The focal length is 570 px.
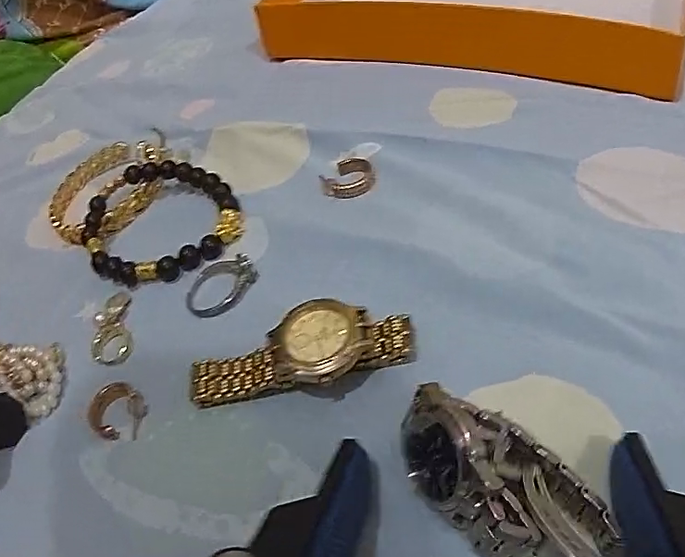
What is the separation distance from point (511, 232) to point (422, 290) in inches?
1.31

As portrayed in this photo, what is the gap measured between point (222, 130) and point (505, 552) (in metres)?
0.21

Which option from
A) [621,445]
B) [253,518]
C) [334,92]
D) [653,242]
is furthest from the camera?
[334,92]

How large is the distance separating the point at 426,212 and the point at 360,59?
122mm

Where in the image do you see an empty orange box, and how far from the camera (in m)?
(469, 41), 0.229 m

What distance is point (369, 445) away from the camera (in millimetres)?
131

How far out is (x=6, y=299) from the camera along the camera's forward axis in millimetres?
215

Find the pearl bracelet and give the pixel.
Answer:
(6, 371)

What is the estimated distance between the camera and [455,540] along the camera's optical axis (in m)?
0.11

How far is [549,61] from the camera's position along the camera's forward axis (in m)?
0.22

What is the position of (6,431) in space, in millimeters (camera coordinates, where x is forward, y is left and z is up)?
(154, 109, -44)

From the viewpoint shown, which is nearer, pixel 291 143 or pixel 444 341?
pixel 444 341

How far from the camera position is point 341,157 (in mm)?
212

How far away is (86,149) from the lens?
0.925ft

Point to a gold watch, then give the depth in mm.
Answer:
[311,352], 141 mm

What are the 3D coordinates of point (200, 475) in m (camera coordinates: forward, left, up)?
(0.138, 0.038, -0.048)

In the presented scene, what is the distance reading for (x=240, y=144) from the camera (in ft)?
0.78

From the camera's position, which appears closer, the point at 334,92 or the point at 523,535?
the point at 523,535

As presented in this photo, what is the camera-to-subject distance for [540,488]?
0.10 meters

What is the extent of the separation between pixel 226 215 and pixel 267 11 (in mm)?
134

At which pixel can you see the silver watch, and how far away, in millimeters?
[497, 487], 103 millimeters
